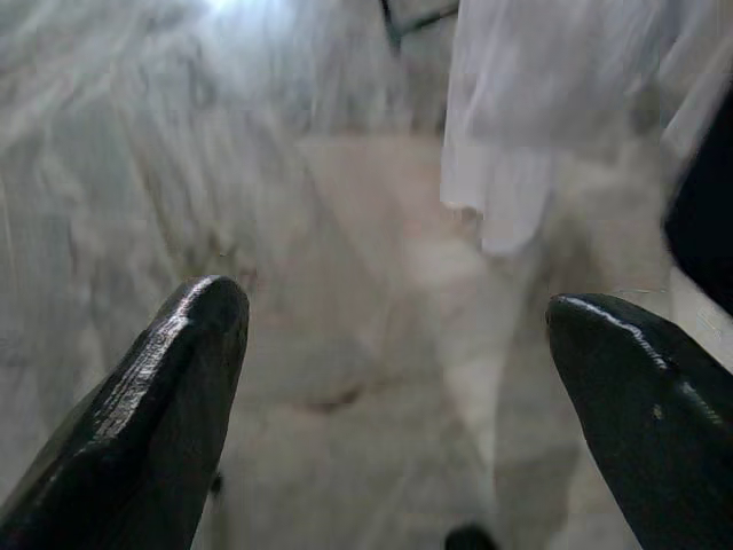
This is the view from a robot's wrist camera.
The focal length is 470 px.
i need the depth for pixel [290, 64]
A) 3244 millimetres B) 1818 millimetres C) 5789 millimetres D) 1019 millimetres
D)
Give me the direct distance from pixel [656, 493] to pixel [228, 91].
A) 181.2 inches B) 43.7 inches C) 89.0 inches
B)
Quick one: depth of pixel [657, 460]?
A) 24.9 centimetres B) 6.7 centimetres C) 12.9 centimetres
B)
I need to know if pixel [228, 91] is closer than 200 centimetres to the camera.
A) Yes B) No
A)
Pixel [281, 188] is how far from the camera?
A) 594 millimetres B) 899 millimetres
B)
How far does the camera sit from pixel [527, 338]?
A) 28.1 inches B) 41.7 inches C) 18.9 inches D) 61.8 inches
A)
